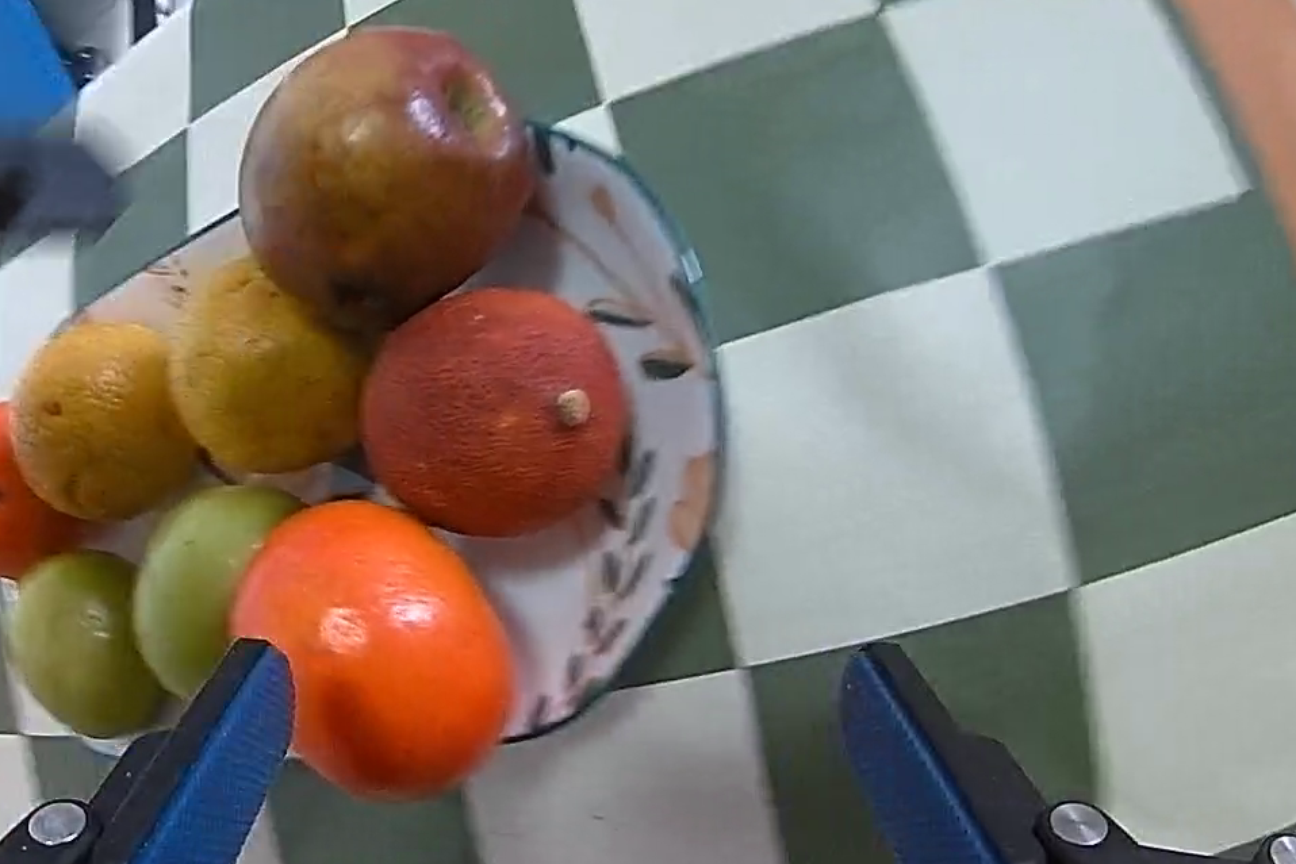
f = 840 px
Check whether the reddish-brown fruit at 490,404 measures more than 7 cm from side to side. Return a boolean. False
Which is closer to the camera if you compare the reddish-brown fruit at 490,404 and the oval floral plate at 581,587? The reddish-brown fruit
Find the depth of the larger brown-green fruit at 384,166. Approx. 15.2 cm
